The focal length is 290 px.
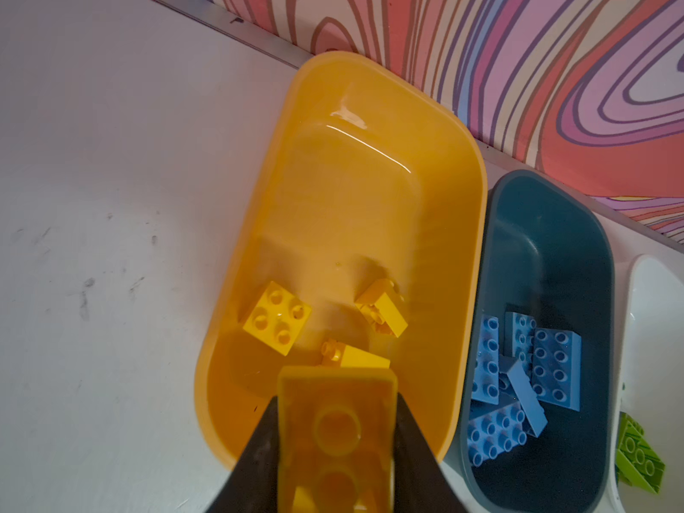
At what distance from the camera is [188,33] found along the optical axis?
21.3 centimetres

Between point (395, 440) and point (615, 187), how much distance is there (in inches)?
20.59

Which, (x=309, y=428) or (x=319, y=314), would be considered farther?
(x=319, y=314)

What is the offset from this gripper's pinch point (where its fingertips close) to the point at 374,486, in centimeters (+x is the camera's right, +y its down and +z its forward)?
(1.3, 0.0, -2.7)

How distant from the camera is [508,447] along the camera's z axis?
235mm

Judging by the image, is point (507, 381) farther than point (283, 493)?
Yes

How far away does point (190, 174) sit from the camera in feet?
0.66

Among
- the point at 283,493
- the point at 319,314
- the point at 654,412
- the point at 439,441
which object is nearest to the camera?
the point at 283,493

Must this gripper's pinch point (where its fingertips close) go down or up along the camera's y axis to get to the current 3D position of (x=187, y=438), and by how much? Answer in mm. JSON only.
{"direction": "down", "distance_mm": 61}

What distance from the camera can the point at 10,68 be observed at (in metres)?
0.17

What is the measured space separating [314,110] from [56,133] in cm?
17.1

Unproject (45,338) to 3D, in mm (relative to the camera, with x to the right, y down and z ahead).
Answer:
(-174, 45, 159)

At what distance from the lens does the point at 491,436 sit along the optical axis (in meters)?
0.23

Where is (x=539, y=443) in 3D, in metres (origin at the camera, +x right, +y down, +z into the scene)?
(0.188, 0.167, 0.288)

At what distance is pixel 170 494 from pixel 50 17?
300mm

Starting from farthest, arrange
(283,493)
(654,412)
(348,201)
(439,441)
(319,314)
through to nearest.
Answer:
1. (654,412)
2. (348,201)
3. (319,314)
4. (439,441)
5. (283,493)

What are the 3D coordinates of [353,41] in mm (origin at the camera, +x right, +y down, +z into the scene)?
(10, -185, 262)

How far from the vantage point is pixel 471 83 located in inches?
11.50

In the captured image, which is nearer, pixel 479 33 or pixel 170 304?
pixel 170 304

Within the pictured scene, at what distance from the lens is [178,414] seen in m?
0.18

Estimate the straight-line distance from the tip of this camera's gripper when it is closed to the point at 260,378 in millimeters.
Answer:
124

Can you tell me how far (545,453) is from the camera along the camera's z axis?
0.916 ft

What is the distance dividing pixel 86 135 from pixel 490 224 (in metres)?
0.29

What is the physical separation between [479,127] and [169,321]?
36.6 cm

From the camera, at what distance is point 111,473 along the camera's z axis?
166 mm

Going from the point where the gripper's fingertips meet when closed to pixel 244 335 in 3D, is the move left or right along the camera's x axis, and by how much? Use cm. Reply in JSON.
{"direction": "left", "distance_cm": 6.4}

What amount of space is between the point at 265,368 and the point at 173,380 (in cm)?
5.9
